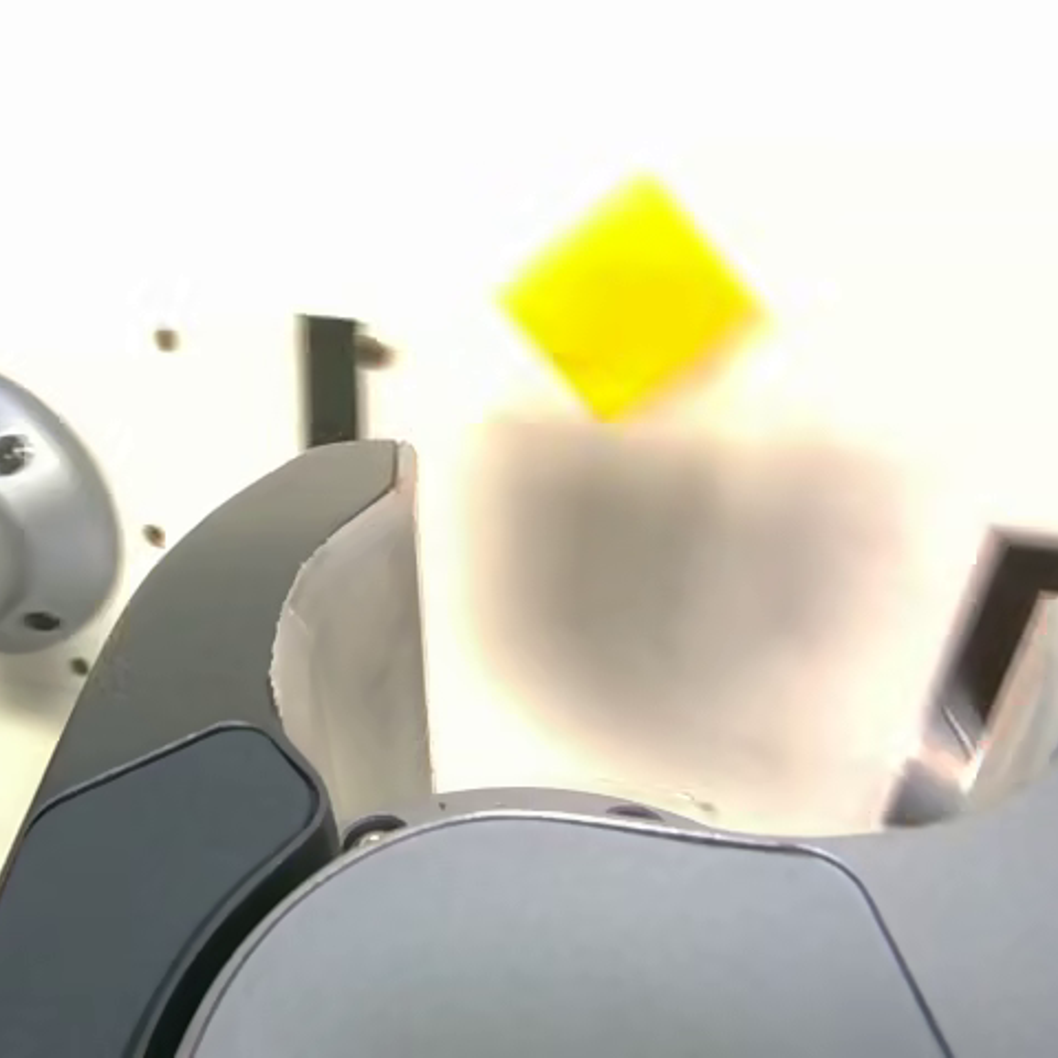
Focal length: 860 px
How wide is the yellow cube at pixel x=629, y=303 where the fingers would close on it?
That'd be about 3.8 centimeters.
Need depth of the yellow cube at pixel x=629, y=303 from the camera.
Roughly 18.1 centimeters from the viewpoint.
